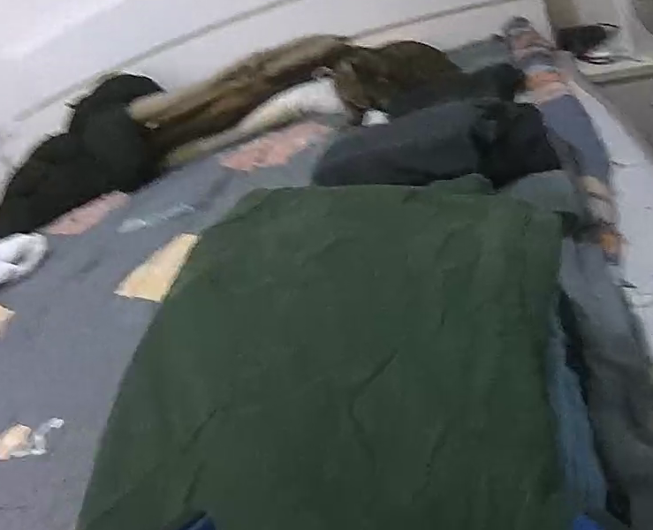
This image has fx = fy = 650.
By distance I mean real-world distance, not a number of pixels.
est. distance the spot at (116, 8) to the spot at (181, 435):
191.9cm.
the spot at (239, 177) / the spot at (158, 371) distance:
100.2cm.
the spot at (239, 177) z-depth:
130.3cm.
more remote of the spot at (116, 8) and the spot at (158, 371):
The spot at (116, 8).
the spot at (181, 435) depth (from camera):
29.4cm.
